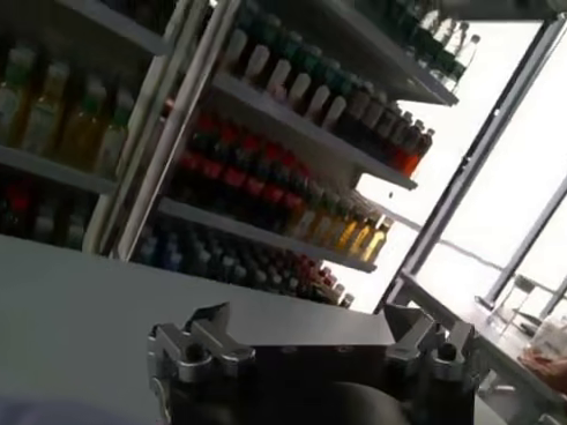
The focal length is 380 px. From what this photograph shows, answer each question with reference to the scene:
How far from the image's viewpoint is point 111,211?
93.9cm

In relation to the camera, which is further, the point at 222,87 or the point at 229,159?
the point at 229,159

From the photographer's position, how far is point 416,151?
1.398 m

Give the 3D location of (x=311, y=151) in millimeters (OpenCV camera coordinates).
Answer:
(114, -248, 1572)

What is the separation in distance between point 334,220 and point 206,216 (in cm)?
45.5

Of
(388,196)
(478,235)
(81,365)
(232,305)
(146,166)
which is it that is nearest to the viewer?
(81,365)

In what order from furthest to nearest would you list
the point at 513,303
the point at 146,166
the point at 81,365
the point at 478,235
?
the point at 478,235 > the point at 513,303 > the point at 146,166 > the point at 81,365

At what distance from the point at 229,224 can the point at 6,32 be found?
0.696 m

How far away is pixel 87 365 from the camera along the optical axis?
1.022 feet

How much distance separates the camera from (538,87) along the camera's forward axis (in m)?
2.387

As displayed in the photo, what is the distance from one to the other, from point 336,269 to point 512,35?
140.7 centimetres

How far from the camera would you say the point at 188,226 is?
126.2cm

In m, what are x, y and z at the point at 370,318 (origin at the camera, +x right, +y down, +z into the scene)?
(0.170, 0.208, 0.745)

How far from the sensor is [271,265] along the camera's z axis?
1375 mm

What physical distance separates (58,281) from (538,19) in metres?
1.642

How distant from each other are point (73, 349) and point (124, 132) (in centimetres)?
69.6

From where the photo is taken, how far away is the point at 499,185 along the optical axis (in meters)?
2.571

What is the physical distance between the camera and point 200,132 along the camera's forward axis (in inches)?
39.35

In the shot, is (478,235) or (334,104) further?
(478,235)

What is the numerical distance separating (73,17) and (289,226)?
85.7cm

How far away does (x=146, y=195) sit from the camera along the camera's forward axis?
87.0 cm

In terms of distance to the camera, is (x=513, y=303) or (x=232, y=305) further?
(x=513, y=303)

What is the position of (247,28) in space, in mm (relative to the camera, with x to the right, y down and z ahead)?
(-93, -476, 991)
